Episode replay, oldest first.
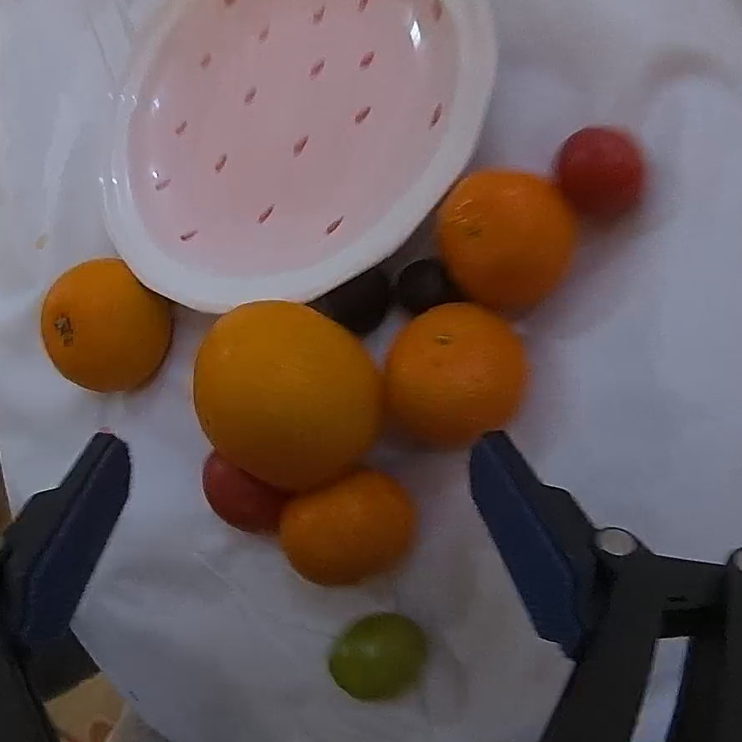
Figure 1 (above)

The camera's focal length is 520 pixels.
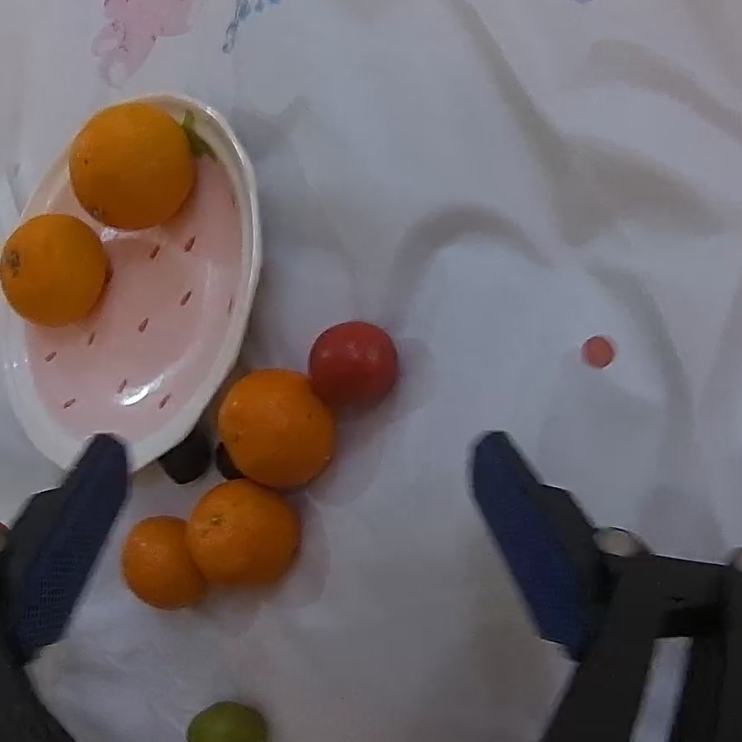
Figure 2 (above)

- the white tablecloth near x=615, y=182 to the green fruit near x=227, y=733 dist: 25.1 centimetres.
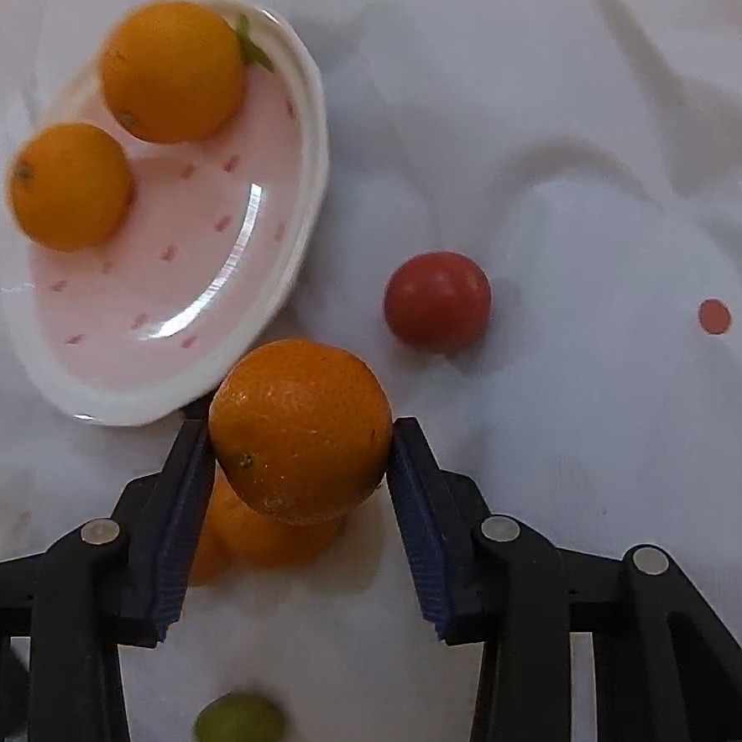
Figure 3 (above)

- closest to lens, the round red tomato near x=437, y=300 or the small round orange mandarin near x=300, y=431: The small round orange mandarin.
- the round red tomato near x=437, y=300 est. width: 3.0 centimetres.
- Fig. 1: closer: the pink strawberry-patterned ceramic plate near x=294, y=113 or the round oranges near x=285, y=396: The round oranges.
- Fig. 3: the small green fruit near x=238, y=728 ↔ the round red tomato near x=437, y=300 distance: 16.5 centimetres.
